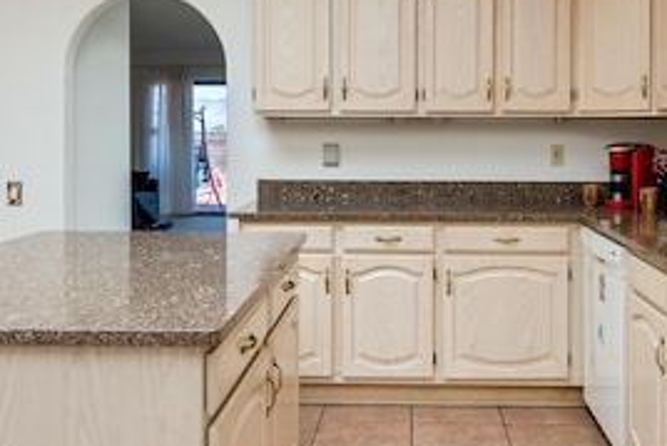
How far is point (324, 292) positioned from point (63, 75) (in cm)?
196

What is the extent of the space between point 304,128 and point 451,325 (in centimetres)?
130

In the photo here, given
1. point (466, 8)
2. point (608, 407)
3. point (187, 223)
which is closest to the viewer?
point (608, 407)

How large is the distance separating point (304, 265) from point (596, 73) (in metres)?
1.64

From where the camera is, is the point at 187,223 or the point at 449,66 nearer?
the point at 449,66

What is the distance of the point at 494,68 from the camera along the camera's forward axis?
3143 millimetres

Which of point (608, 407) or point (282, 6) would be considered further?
point (282, 6)

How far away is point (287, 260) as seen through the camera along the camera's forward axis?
202 centimetres

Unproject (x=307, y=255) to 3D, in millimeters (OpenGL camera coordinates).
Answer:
(-105, -131, -3162)

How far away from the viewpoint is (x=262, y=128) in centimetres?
364

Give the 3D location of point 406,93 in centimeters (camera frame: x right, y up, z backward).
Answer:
(37, 65, -321)

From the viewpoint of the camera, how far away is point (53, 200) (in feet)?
12.8

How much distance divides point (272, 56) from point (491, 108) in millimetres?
1110

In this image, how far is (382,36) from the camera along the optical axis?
3.19 meters

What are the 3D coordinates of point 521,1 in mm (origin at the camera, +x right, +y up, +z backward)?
(928, 1092, -3094)

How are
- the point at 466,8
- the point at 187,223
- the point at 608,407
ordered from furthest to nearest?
1. the point at 187,223
2. the point at 466,8
3. the point at 608,407

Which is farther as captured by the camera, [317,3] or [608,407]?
[317,3]

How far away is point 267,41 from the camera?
128 inches

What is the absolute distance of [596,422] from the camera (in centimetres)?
291

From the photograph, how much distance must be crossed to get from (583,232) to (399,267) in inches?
33.3

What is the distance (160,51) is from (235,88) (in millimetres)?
5753

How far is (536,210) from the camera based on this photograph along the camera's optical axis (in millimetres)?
3362

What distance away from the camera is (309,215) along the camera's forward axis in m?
3.12
